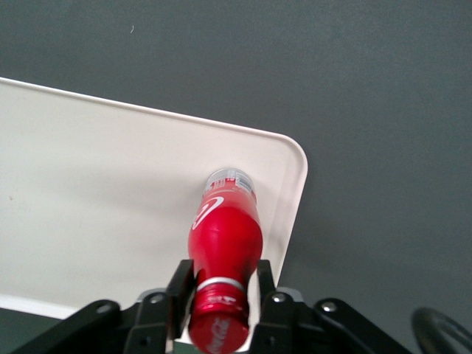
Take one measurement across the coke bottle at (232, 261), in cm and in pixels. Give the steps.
Real size ≈ 3.2 cm
Edge pixels: (192, 261), (257, 261)
Size in pixels = 257 - 192 = 65 px
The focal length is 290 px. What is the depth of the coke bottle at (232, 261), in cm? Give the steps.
Depth = focal length * real size / size in pixels = 290 * 3.2 / 65 = 14.3 cm
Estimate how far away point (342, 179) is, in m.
0.289
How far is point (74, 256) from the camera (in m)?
0.314
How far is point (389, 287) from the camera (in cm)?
31.7
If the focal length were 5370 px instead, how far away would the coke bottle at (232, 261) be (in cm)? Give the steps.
Depth = focal length * real size / size in pixels = 5370 * 3.2 / 65 = 264.4 cm
